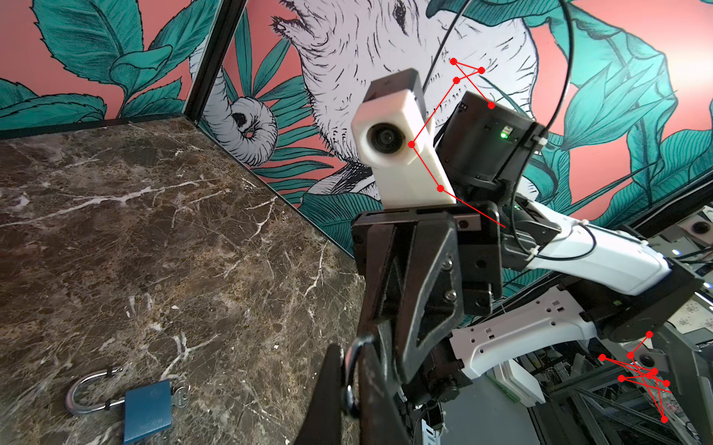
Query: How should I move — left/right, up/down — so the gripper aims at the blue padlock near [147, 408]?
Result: 0.21 m to the left / 0.20 m down
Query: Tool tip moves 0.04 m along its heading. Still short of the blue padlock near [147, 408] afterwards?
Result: yes
